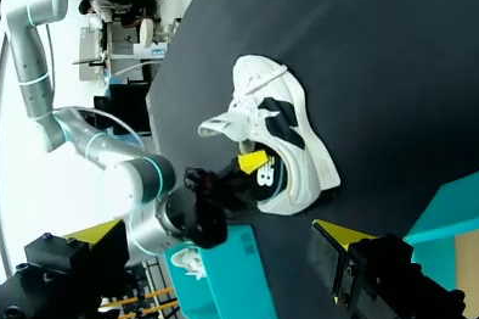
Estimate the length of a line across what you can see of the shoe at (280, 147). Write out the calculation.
Physical size ≈ 20.5 cm
Opposite edges: (234, 90), (319, 195)
Size in pixels = √((319 - 234)² + (195 - 90)²) = 135 px
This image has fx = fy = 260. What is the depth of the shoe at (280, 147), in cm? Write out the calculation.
Distance = focal length · physical size / size in pixels = 260 · 20.5 / 135 = 39.5 cm
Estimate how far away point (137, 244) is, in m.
0.422
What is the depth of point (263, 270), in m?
0.528
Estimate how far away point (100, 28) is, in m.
3.341
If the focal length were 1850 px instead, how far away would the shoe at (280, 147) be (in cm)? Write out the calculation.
Distance = focal length · physical size / size in pixels = 1850 · 20.5 / 135 = 280.9 cm
